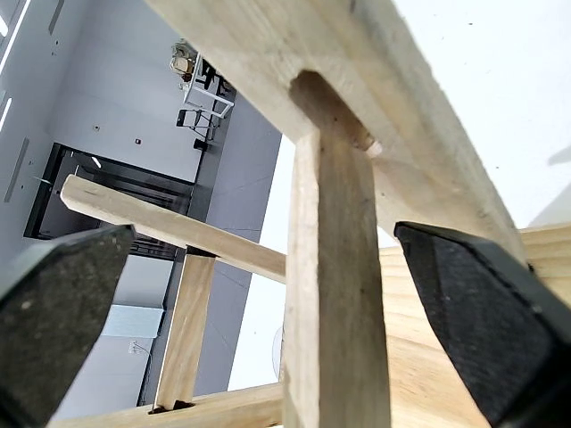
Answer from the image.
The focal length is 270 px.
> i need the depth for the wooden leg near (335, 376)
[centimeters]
6.2
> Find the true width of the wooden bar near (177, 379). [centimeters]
2.2
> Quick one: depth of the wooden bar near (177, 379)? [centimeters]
17.8
